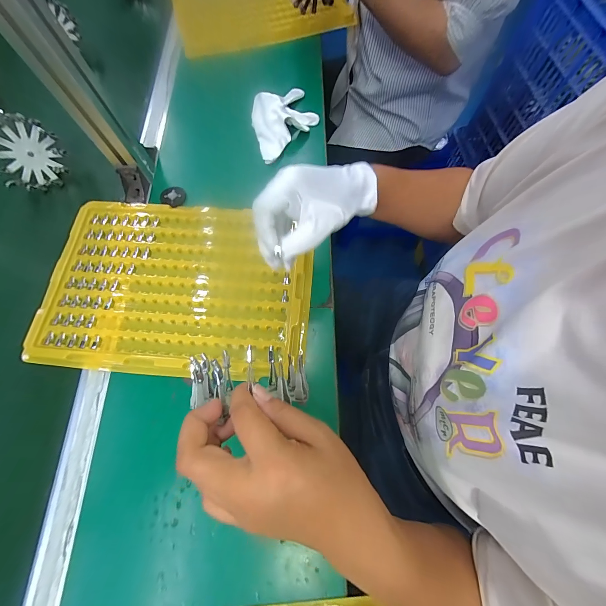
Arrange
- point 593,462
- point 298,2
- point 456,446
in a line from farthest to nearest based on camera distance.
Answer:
point 298,2, point 456,446, point 593,462

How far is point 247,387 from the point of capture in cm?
21.2

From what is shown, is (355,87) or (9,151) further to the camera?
(355,87)

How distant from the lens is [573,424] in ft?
0.51

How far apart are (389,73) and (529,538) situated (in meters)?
0.79

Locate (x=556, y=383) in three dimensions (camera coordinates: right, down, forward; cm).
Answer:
(15.7, 5.0, 17.1)

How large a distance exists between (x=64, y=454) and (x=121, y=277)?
0.23m

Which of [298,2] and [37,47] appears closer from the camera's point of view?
[37,47]

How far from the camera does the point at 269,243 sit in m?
0.26

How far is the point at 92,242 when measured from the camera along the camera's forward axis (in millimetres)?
427

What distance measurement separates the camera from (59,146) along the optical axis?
463 millimetres

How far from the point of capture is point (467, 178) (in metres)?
0.35

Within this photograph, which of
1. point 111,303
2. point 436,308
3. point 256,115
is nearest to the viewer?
point 436,308

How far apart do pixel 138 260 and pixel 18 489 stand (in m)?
0.82

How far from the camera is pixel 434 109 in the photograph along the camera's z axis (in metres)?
0.66

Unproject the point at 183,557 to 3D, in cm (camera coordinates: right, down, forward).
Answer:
(-12.9, 27.5, 29.8)

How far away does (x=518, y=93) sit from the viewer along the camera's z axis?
0.80 meters

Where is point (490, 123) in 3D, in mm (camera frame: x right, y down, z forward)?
(564, -541, 833)

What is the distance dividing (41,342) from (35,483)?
0.72 meters

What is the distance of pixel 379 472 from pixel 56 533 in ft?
1.26

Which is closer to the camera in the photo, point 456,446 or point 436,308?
point 456,446

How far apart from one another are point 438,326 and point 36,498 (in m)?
1.11

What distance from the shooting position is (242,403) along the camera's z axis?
0.623 ft
